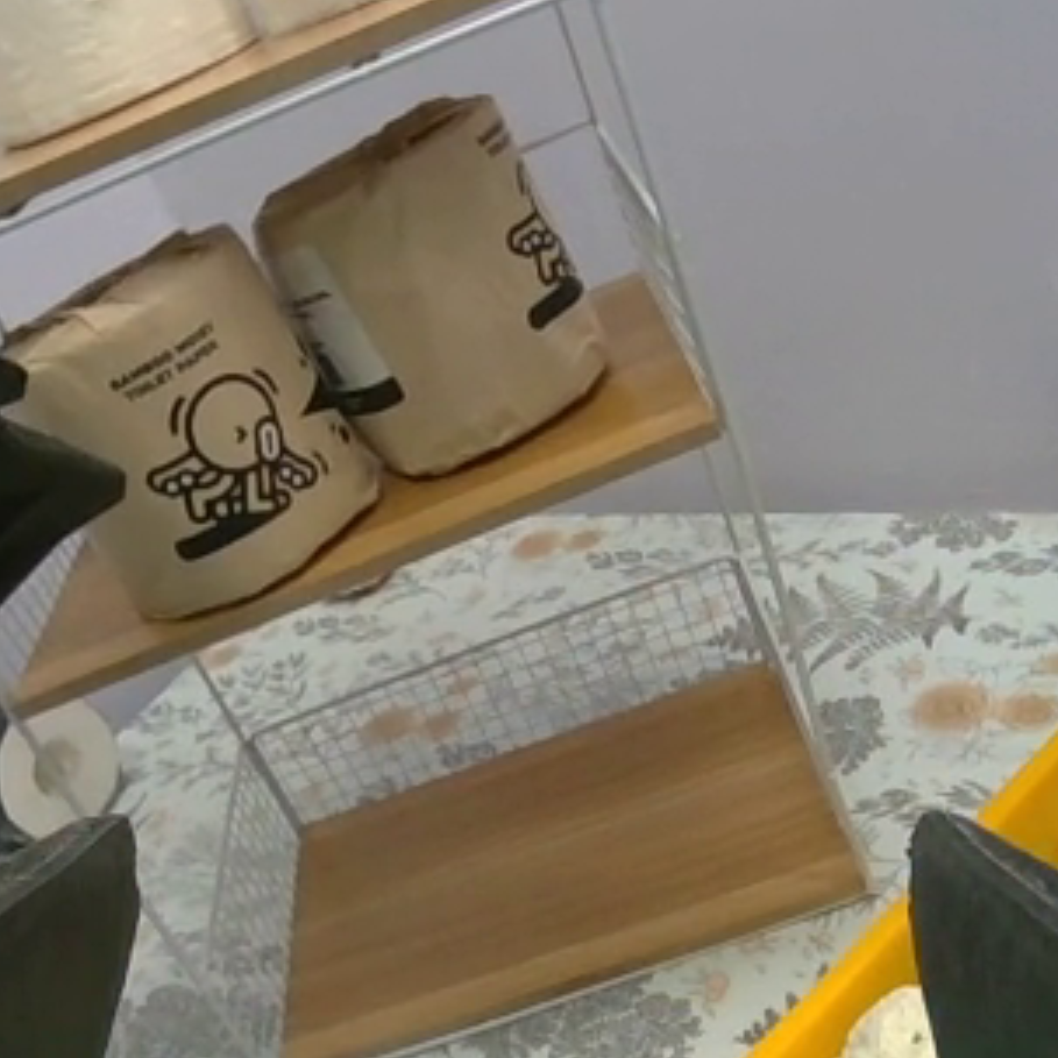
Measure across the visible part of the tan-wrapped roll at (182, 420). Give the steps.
True size ~ 12.1 cm
Edge pixels: (99, 279), (277, 579)
Size in pixels = sqrt((277 - 99)**2 + (579 - 279)**2) = 349 px
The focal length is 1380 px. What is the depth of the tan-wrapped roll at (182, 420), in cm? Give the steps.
Depth = focal length * true size / size in pixels = 1380 * 12.1 / 349 = 47.8 cm
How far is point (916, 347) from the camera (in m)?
0.821
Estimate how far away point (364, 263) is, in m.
0.488
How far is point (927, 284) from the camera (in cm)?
79.1
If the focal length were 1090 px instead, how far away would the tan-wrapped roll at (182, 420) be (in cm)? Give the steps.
Depth = focal length * true size / size in pixels = 1090 * 12.1 / 349 = 37.8 cm
